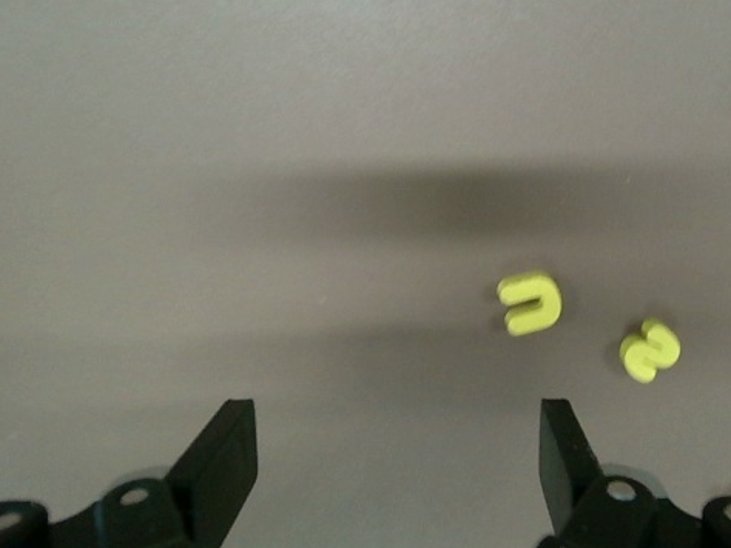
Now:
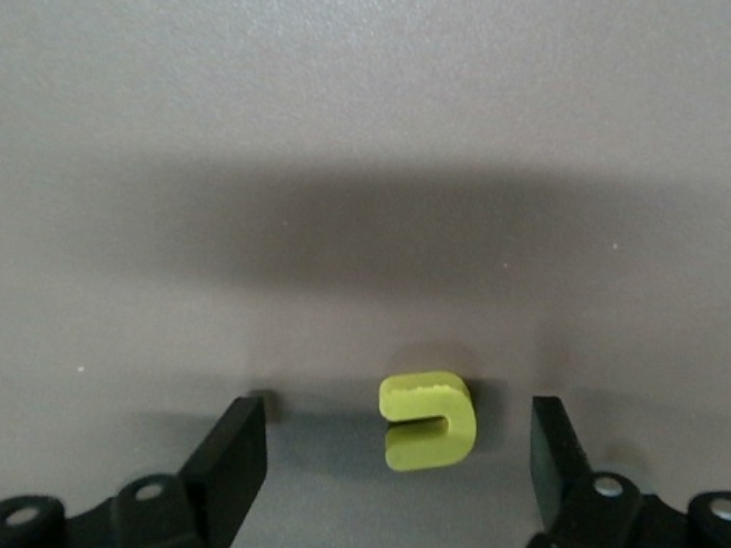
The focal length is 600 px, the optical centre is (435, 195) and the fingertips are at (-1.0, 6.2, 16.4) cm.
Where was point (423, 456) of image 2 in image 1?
[530, 323]
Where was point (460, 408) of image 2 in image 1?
[549, 292]
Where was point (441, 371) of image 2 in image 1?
[536, 270]
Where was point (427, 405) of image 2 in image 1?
[529, 291]
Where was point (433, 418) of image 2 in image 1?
[533, 300]
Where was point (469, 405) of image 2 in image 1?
[555, 289]
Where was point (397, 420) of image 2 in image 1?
[511, 304]
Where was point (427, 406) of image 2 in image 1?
[529, 292]
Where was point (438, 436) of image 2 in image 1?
[538, 310]
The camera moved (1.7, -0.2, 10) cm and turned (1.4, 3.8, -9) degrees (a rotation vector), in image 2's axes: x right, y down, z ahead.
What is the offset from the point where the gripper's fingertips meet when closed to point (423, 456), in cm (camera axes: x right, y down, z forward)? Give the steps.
Same point in image 1: (530, 323)
Lens distortion: small
With the camera's turn undone = (530, 323) rotated by (-1.4, -3.8, 9) degrees = (468, 348)
Disparity in y = 348 - 456 = -108 px
Pixels from centre = 348 - 195 = 153 px
Depth = (focal length * move down - pixels from centre * move ahead) / disparity = (600 * (-0.2) - 153 * 10) / (-108) = (-120 - 1530) / (-108) = -1650 / (-108) = 15.3 cm
Right of the camera = (x - centre x) * depth / focal length = (423 - 435) * 15.3 / 600 = -0.3 cm
Down from the camera = (y - centre y) * depth / focal length = (456 - 195) * 15.3 / 600 = 6.7 cm
Offset = (right, down, depth) - fingertips = (-0.3, 6.7, 15.3) - (-1.0, 6.2, 16.4) = (0.7, 0.5, -1.1) cm
Is that point where the fingertips would close? yes
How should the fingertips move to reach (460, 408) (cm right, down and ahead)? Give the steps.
Same point in image 1: (549, 292)
Lens distortion: small
With the camera's turn undone = (549, 292) rotated by (-1.4, -3.8, 9) degrees = (491, 320)
Disparity in y = 320 - 408 = -88 px
Pixels from centre = 320 - 195 = 125 px
Depth = (focal length * move down - pixels from centre * move ahead) / disparity = (600 * (-0.2) - 125 * 10) / (-88) = (-120 - 1250) / (-88) = -1370 / (-88) = 15.6 cm
Right of the camera = (x - centre x) * depth / focal length = (460 - 435) * 15.6 / 600 = 0.7 cm
Down from the camera = (y - centre y) * depth / focal length = (408 - 195) * 15.6 / 600 = 5.5 cm
Offset = (right, down, depth) - fingertips = (0.7, 5.5, 15.6) - (-1.0, 6.2, 16.4) = (1.7, -0.7, -0.8) cm
Is that point where the fingertips would close? yes
